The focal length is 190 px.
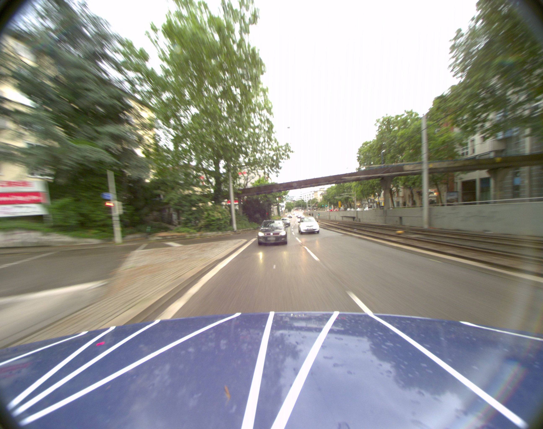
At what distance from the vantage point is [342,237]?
1405 centimetres

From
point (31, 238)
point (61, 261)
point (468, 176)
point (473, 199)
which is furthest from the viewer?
point (473, 199)

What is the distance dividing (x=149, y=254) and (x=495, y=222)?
749 inches

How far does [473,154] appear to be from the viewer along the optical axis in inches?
1191

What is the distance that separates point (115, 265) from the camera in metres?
7.20

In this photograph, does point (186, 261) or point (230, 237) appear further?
point (230, 237)

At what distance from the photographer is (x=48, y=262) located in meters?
8.32

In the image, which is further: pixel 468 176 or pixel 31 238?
pixel 468 176

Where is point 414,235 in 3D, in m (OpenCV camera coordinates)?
(10.09, 1.36, 13.56)

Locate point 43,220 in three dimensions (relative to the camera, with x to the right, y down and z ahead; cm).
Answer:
(-1551, 27, 1294)

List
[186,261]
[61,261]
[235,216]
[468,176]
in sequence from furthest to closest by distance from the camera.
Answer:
[468,176], [235,216], [61,261], [186,261]

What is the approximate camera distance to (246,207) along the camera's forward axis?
1153 inches

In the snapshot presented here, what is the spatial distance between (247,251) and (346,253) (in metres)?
4.57

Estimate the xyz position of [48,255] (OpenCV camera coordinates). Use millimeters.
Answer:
(-11928, 2088, 10136)

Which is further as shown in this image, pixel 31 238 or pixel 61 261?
pixel 31 238

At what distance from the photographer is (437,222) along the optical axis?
15804 mm

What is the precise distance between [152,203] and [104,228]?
5.56 metres

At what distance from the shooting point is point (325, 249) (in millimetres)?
9145

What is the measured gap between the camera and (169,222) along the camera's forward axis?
2746 centimetres

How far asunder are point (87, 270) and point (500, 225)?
66.3ft

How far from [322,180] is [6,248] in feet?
85.7

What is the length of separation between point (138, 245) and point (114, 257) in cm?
448

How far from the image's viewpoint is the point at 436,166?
21605 mm
